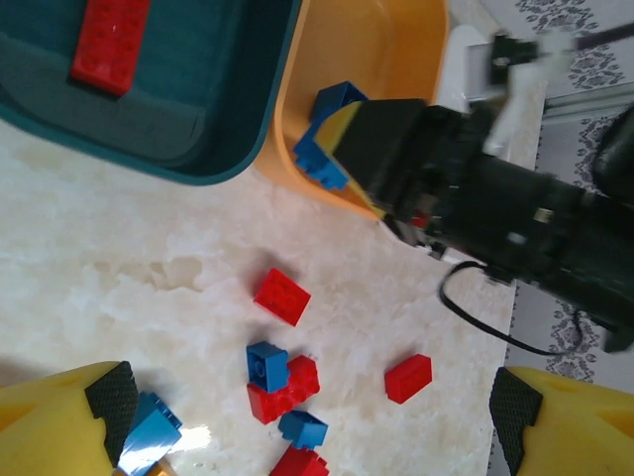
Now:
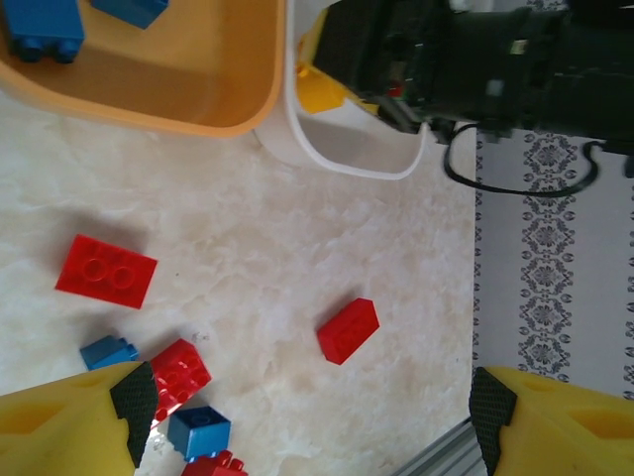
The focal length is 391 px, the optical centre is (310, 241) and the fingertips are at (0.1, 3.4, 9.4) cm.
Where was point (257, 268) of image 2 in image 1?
[357, 314]
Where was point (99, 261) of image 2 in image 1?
[280, 288]
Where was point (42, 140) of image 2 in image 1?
[260, 202]
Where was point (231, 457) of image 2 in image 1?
[317, 456]
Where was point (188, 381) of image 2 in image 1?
[305, 387]
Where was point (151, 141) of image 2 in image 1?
[315, 211]
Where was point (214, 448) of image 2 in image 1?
[315, 442]
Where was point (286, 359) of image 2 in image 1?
[361, 390]
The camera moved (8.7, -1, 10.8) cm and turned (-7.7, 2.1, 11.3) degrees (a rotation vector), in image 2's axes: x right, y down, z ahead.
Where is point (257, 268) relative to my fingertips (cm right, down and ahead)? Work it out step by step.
Match in image 1: (357, 314)
Lens distortion: small
Without the rotation = (357, 314) rotated by (7.7, -2.1, -11.3) degrees = (350, 252)
Disparity in x = 350 − 257 = 93 px
Pixels from centre = 350 − 310 = 40 px
Depth = (focal length × move right − pixels from centre × move ahead) / disparity = (391 × 8.7 − 40 × 10.8) / 93 = (3401.7 − 432) / 93 = 2969.7 / 93 = 31.9 cm
Right of the camera = (x − centre x) × depth / focal length = (257 − 310) × 31.9 / 391 = -4.3 cm
Down from the camera = (y − centre y) × depth / focal length = (268 − 241) × 31.9 / 391 = 2.2 cm
From the fingertips = (right, down, depth) − fingertips = (-4.3, 2.2, 31.9) − (0.1, 3.4, 9.4) = (-4.4, -1.2, 22.5) cm
Is that point where the fingertips would close? no
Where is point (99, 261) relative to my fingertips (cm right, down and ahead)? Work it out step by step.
Match in image 1: (280, 288)
Lens distortion: small
Without the rotation = (280, 288) rotated by (7.7, -2.1, -11.3) degrees = (271, 242)
Disparity in x = 271 − 99 = 172 px
Pixels from centre = 271 − 310 = -39 px
Depth = (focal length × move right − pixels from centre × move ahead) / disparity = (391 × 8.7 − (-39) × 10.8) / 172 = (3401.7 − (-421.2)) / 172 = 3822.9 / 172 = 22.2 cm
Right of the camera = (x − centre x) × depth / focal length = (99 − 310) × 22.2 / 391 = -12.0 cm
Down from the camera = (y − centre y) × depth / focal length = (261 − 241) × 22.2 / 391 = 1.1 cm
From the fingertips = (right, down, depth) − fingertips = (-12.0, 1.1, 22.2) − (0.1, 3.4, 9.4) = (-12.1, -2.3, 12.8) cm
Is that point where the fingertips would close? no
